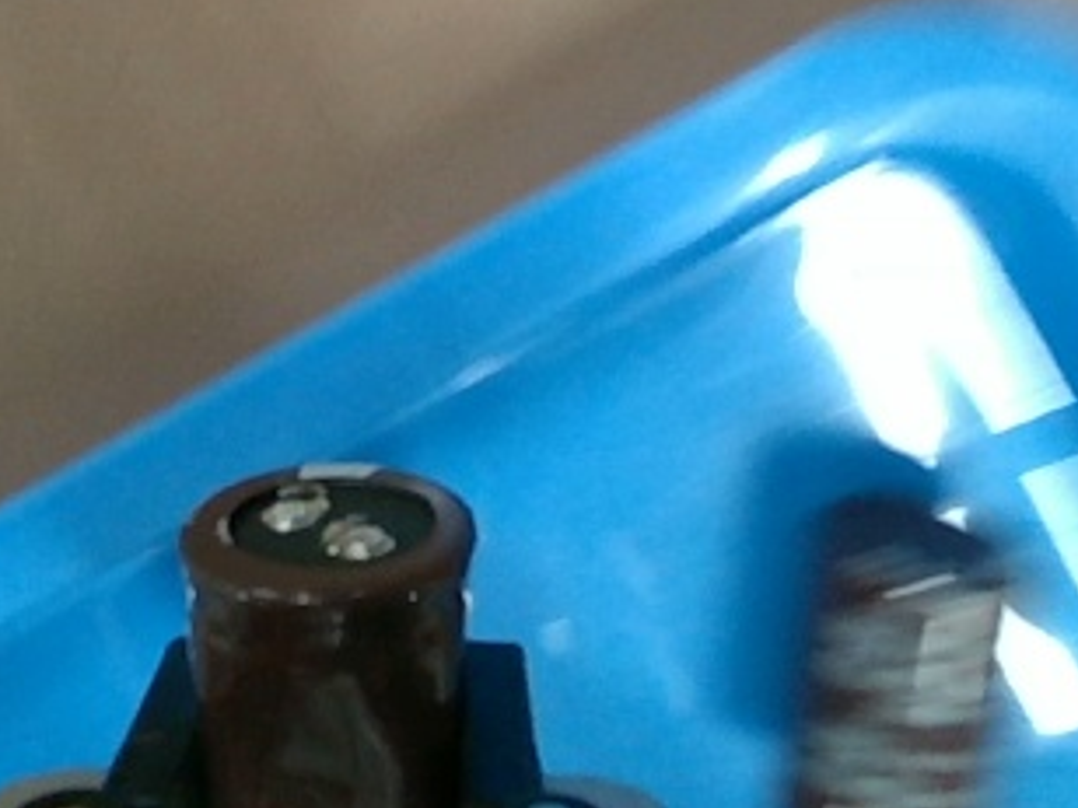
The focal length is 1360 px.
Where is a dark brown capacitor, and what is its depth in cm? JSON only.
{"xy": [327, 571], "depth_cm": 12.8}
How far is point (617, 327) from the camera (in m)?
0.19
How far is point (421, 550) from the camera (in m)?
0.13
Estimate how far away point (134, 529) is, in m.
0.17
